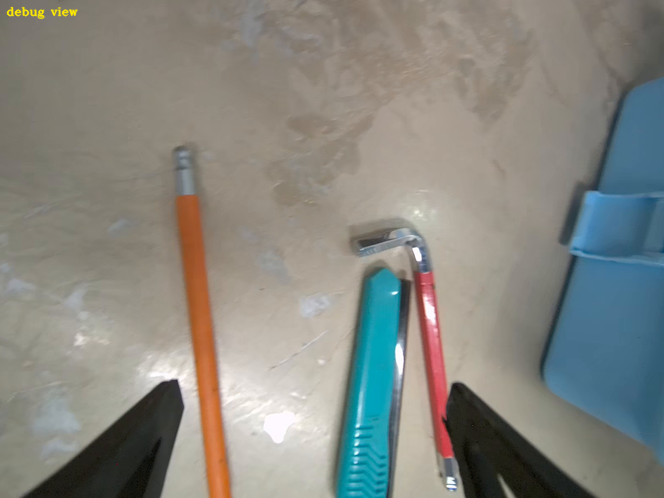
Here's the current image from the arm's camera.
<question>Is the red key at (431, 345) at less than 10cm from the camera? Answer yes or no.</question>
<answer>no</answer>
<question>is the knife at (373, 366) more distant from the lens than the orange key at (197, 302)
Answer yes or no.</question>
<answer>yes</answer>
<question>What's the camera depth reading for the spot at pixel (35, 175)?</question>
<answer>11.1cm.</answer>
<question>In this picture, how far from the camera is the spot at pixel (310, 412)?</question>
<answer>Approximately 17.2cm.</answer>
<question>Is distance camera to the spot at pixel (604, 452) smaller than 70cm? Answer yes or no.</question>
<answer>yes</answer>
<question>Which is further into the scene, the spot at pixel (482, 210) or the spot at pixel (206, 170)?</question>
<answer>It would be the spot at pixel (482, 210).</answer>
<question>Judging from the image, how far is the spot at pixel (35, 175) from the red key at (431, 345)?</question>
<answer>I'd say 23.0cm.</answer>
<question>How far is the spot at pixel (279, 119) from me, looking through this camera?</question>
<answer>14.9cm from the camera.</answer>
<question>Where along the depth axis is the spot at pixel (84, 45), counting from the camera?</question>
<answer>Roughly 11.3cm.</answer>
